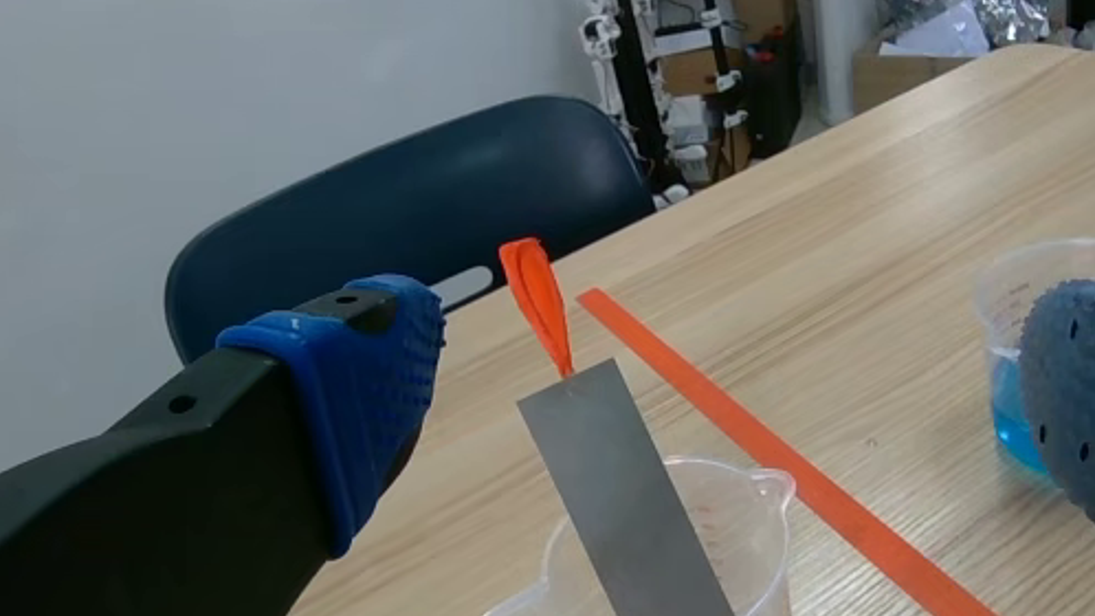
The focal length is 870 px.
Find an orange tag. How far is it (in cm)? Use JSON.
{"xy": [533, 280], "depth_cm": 34.8}
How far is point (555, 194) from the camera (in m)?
0.81
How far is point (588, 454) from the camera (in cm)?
34.3
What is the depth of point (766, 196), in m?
0.71
